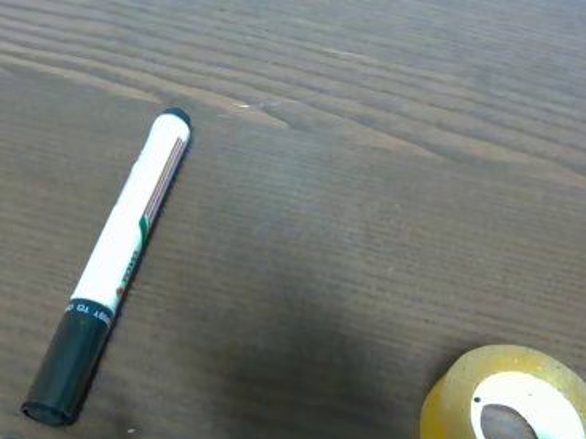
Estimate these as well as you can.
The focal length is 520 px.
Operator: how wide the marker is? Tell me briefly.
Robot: Around 0.6 inches across.
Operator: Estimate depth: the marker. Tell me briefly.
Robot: About 7.2 inches from the camera.
